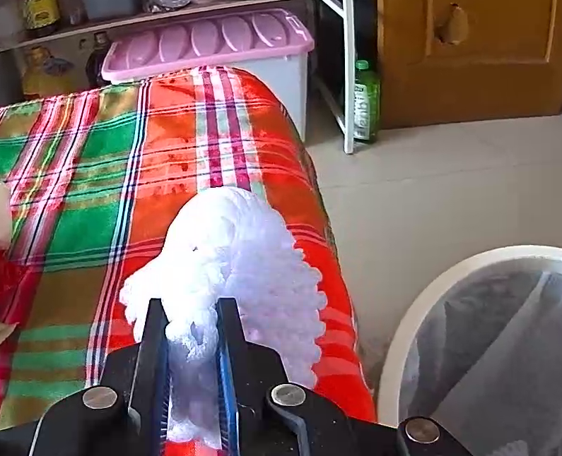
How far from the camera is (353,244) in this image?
955 millimetres

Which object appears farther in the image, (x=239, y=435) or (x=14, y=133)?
(x=14, y=133)

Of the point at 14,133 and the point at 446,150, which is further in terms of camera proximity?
the point at 446,150

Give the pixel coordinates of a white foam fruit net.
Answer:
(233, 267)

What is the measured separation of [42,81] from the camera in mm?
1158

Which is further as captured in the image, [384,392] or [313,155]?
[313,155]

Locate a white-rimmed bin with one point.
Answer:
(537, 409)

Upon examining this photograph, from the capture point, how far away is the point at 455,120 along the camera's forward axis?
4.173 ft

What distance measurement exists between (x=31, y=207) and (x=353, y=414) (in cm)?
24.7

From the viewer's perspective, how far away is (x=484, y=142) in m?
1.21

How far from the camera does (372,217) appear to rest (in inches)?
39.83

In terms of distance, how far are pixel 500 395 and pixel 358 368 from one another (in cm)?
23.6

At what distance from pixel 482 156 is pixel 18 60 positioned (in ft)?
4.75

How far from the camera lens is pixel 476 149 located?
118.7cm

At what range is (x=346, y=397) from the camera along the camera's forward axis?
0.18 metres

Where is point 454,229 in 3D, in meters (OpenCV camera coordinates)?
(0.411, 0.006, 0.971)

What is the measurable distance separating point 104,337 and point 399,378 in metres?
0.16

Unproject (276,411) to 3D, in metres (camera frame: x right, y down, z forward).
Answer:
(0.000, 0.034, 0.076)

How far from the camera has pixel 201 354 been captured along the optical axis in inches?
4.00
